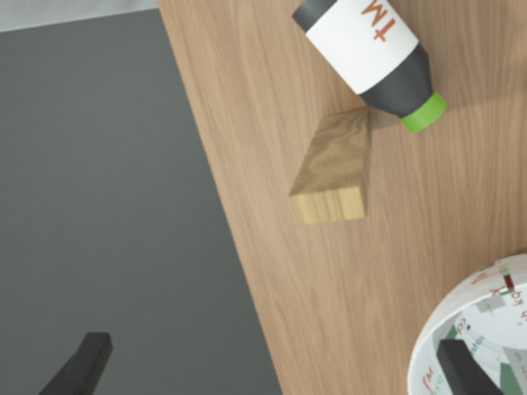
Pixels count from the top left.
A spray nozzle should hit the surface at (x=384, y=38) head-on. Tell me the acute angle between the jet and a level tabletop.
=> approx. 60°
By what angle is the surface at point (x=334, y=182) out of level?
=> approx. 90°
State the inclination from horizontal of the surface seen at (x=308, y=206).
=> approx. 0°
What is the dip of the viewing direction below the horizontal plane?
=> approx. 58°
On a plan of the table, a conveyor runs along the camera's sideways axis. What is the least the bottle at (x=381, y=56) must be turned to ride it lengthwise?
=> approx. 45°
